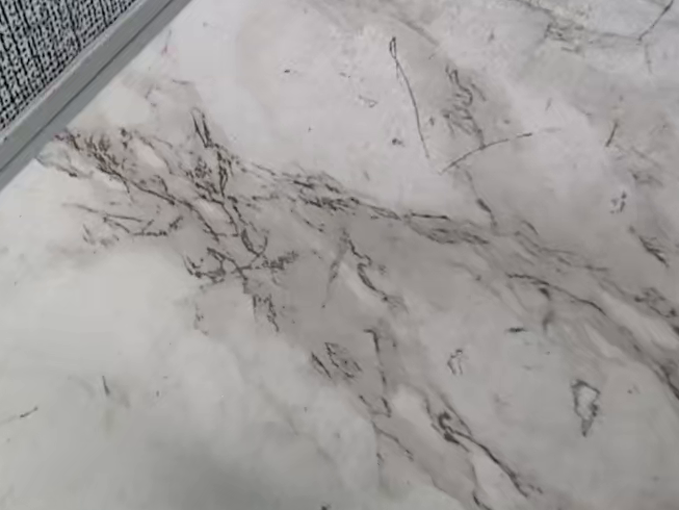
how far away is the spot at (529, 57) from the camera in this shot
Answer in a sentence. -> The camera is separated from the spot at (529, 57) by 299mm.
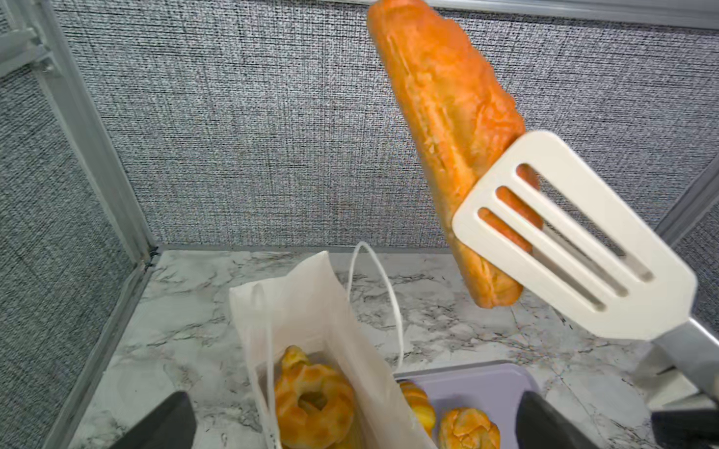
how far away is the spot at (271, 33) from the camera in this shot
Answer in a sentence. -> The camera is separated from the spot at (271, 33) by 485mm.
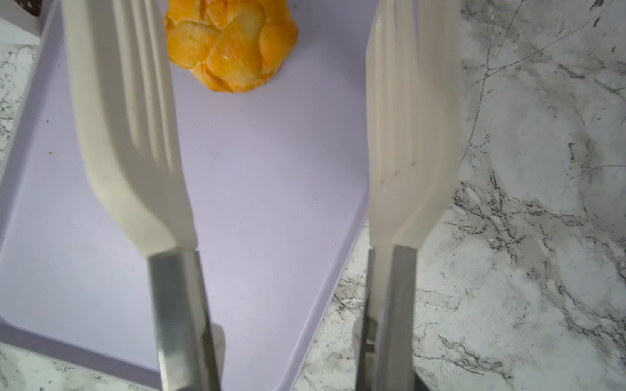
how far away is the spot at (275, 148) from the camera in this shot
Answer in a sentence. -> The camera is separated from the spot at (275, 148) by 229mm.
